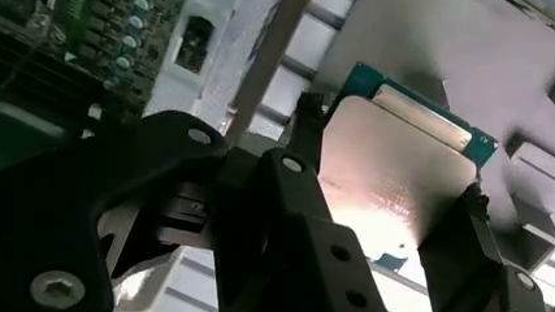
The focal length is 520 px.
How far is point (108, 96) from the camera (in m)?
0.349
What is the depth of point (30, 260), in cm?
6.5
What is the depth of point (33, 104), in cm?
35.6
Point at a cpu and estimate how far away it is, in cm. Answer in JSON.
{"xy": [399, 157], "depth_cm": 14.3}
